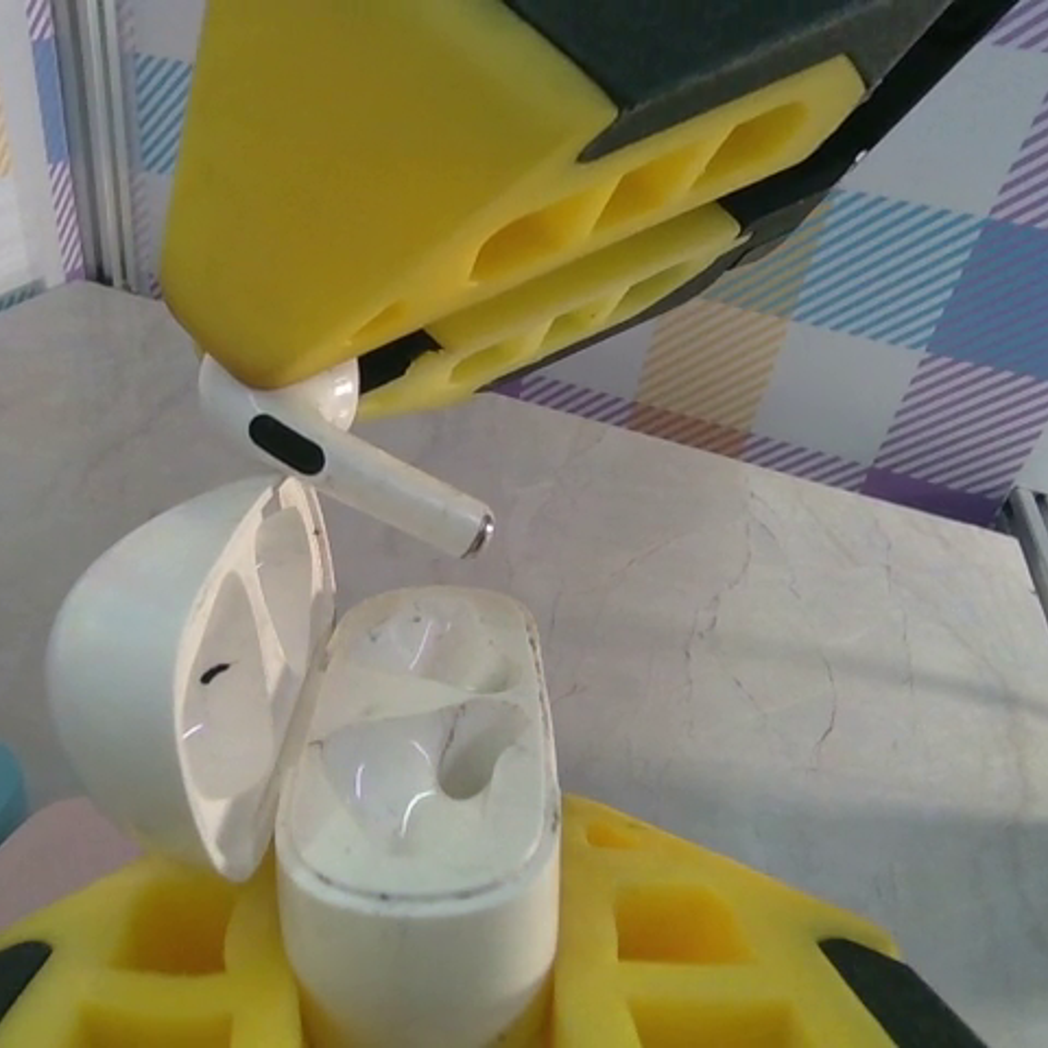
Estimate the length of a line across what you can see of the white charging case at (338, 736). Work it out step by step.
True span ≈ 4.3 cm
Edge pixels: (146, 525), (549, 968)
Span in pixels = √((549 − 146)² + (968 − 525)²) = 599 px
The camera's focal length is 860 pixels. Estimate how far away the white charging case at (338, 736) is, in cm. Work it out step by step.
Depth = focal length × true span / span in pixels = 860 × 4.3 / 599 = 6.2 cm
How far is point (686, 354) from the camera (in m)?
0.625
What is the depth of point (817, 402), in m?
0.606
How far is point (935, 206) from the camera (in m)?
0.523
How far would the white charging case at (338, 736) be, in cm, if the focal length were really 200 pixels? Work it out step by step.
Depth = focal length × true span / span in pixels = 200 × 4.3 / 599 = 1.4 cm
